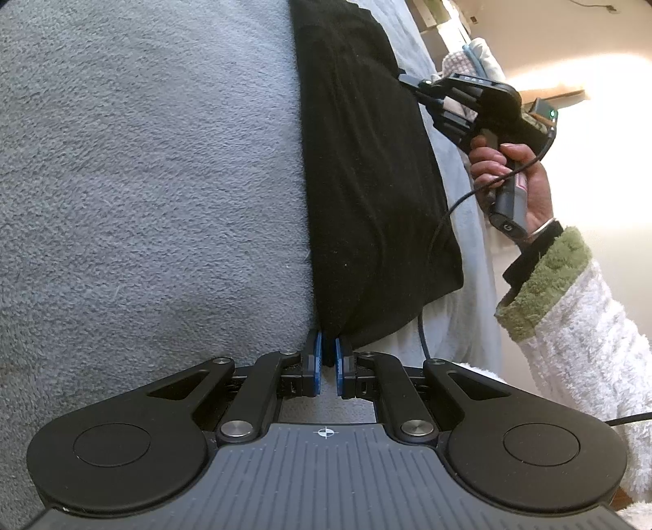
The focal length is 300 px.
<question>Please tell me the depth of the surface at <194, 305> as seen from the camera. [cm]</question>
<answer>Depth: 9.6 cm.</answer>
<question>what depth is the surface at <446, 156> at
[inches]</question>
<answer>The depth is 16.3 in.</answer>
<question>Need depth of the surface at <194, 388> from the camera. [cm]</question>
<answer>It's roughly 8.1 cm from the lens.</answer>
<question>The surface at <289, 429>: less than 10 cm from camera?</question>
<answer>Yes.</answer>
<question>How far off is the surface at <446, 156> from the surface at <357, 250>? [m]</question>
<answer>approx 0.342 m</answer>
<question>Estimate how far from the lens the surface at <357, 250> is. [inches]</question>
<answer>It's 6.3 in away.</answer>
